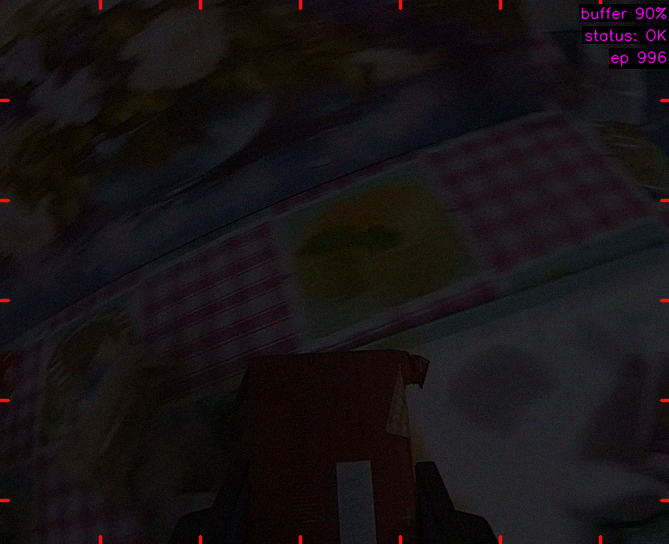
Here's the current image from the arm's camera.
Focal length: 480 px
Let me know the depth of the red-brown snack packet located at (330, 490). Somewhere near 99 mm.
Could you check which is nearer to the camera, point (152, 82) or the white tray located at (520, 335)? The white tray located at (520, 335) is in front.
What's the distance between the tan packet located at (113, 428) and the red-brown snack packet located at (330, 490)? ~220 mm
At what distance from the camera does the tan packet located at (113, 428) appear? Around 264 mm.
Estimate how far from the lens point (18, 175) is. Depth: 319 mm.
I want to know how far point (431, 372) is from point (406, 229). Roughly 105 mm in a straight line.
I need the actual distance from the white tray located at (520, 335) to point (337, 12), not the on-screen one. Close to 237 mm.
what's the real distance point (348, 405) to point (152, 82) Looks like 285 mm.
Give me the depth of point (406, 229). Around 314 mm.
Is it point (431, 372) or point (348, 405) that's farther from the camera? Point (431, 372) is deeper.
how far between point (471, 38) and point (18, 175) Approximately 361 mm.
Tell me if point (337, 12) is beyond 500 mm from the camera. No.
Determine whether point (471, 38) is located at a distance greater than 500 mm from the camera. No.
